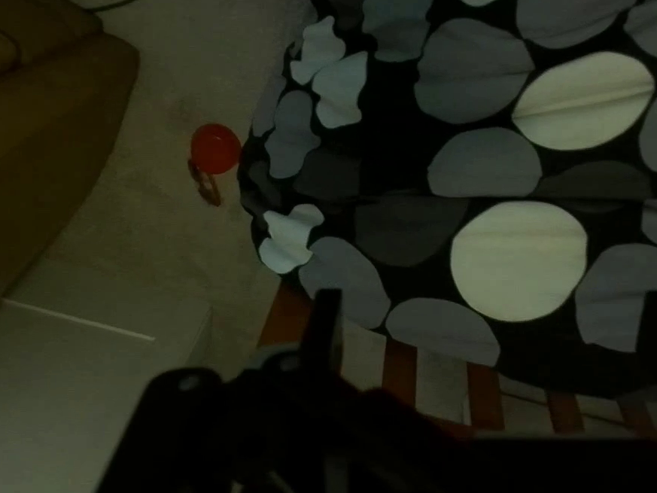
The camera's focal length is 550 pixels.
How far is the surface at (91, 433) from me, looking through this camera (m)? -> 1.35 m.
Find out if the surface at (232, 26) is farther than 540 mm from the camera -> Yes.
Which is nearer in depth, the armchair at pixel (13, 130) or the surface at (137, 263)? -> The armchair at pixel (13, 130).
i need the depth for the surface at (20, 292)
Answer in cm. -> 160 cm.
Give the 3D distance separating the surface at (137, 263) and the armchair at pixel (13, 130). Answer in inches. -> 31 in.
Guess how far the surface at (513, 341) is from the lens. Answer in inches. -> 20 in.
